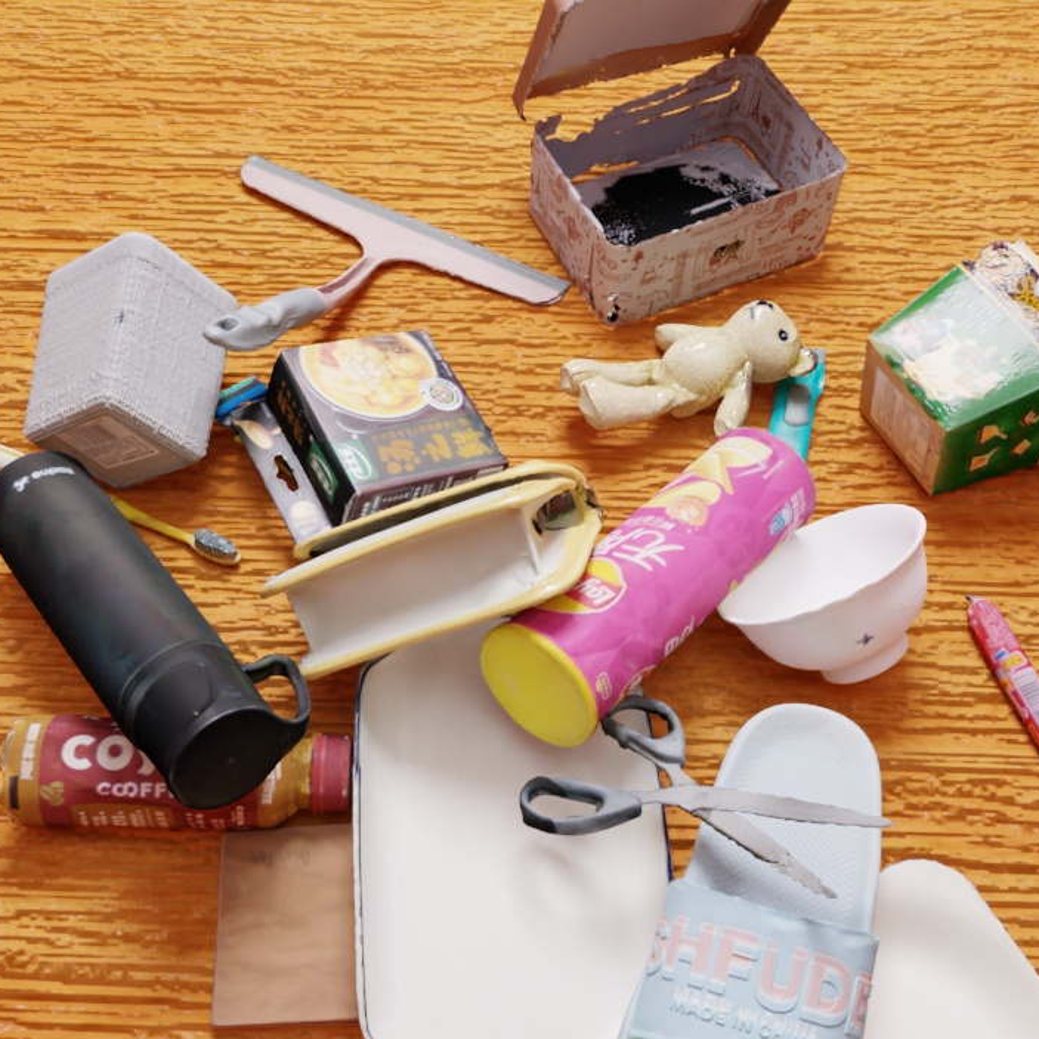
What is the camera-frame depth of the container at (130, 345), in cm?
79.9
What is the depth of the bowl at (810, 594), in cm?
73.6
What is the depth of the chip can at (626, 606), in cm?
72.1
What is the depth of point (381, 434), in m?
0.773
